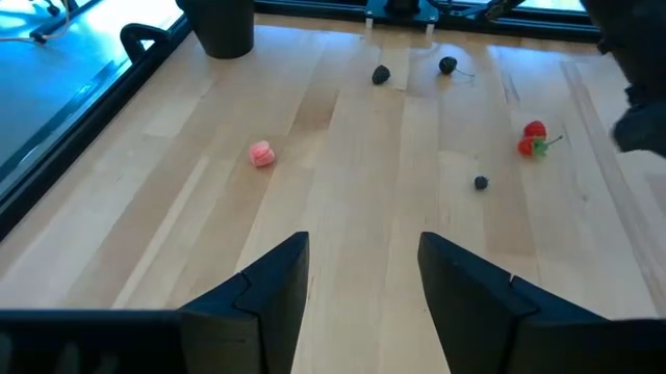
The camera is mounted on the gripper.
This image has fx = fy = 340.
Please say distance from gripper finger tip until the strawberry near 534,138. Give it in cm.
37.8 centimeters
